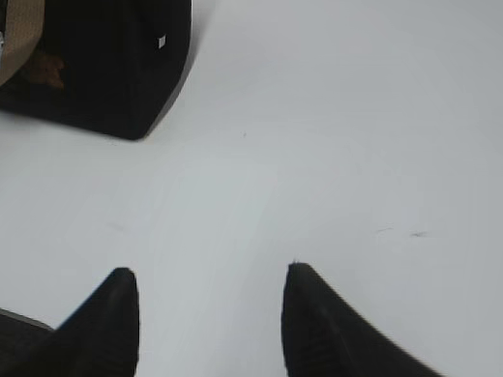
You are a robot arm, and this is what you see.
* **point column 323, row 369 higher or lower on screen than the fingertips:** Lower.
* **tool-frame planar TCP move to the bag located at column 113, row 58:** Left 7.3 cm, up 2.3 cm.
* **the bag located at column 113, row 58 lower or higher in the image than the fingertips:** Higher.
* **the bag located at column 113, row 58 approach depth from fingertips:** 29.5 cm.
